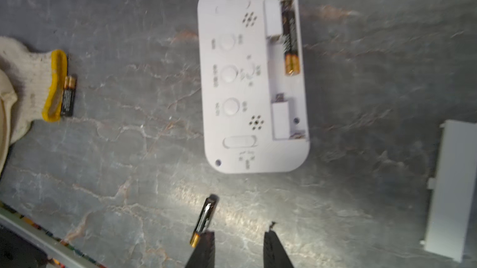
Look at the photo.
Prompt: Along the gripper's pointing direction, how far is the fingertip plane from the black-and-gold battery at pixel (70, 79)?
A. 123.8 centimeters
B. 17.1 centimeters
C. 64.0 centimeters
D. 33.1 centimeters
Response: B

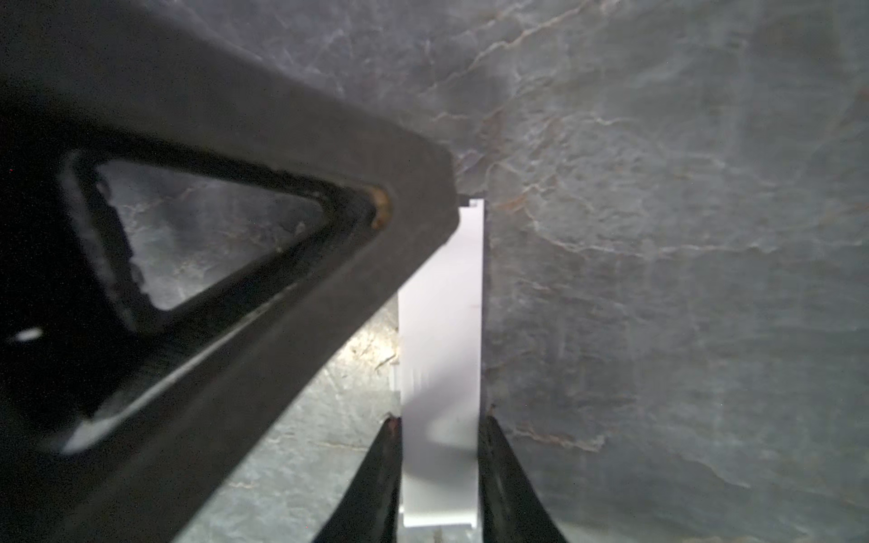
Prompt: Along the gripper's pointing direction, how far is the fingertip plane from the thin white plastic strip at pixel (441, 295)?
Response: 1.3 centimeters

